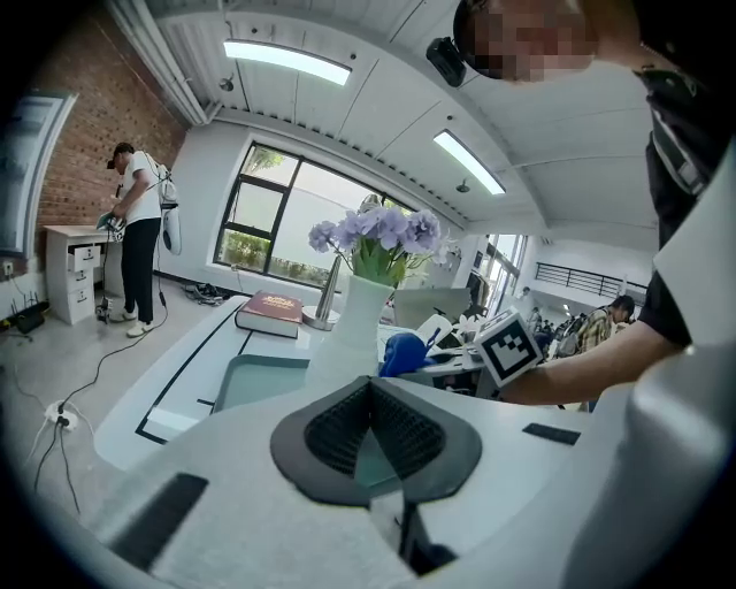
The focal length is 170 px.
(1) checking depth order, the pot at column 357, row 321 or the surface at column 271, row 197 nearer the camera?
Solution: The pot at column 357, row 321.
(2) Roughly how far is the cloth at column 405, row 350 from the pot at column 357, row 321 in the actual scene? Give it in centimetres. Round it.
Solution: About 8 cm.
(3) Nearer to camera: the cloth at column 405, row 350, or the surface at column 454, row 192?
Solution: The cloth at column 405, row 350.
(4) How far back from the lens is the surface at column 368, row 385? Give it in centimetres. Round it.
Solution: About 10 cm.
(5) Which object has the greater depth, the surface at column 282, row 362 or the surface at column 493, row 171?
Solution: The surface at column 493, row 171.
